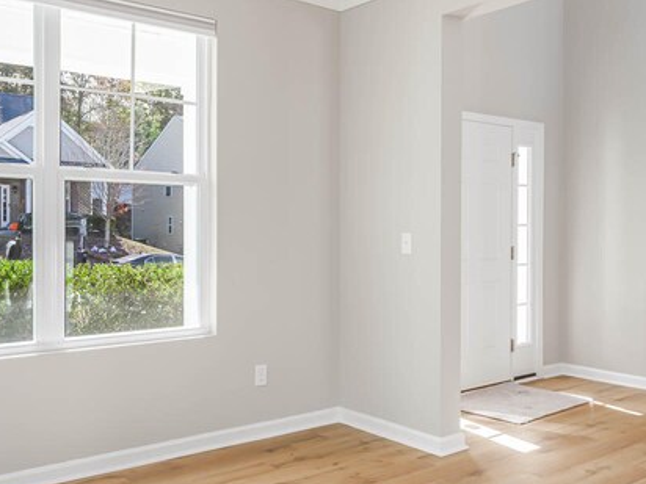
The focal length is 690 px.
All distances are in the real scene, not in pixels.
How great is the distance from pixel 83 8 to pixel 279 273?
72.0 inches

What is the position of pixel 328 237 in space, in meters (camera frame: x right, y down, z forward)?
(0.03, -0.03, 4.50)

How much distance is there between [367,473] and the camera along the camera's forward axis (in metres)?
3.55

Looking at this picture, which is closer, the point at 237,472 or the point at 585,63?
the point at 237,472

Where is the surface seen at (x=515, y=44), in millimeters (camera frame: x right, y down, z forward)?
(1562, -1607, 5675)

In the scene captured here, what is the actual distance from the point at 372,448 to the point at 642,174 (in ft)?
10.5

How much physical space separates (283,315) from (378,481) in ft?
4.02

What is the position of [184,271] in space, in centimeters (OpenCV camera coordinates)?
(-80, 17, 393)

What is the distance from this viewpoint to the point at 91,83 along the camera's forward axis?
11.7ft

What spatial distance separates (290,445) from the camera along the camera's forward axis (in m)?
3.99

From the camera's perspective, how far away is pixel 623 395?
17.3 feet

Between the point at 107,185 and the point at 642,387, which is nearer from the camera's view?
the point at 107,185

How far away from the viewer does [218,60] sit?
3934mm

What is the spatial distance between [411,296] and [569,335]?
256 centimetres

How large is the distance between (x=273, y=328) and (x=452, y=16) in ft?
6.84

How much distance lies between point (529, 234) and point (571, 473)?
8.52 feet

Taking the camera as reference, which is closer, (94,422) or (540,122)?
(94,422)

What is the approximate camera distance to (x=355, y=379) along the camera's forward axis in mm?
4427

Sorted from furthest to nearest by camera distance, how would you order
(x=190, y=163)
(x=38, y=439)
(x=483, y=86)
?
(x=483, y=86)
(x=190, y=163)
(x=38, y=439)

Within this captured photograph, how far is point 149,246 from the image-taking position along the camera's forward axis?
12.4ft

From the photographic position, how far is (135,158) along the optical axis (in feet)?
12.2

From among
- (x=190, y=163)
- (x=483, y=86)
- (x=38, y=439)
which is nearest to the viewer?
(x=38, y=439)

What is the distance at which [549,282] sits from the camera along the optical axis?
5919 mm
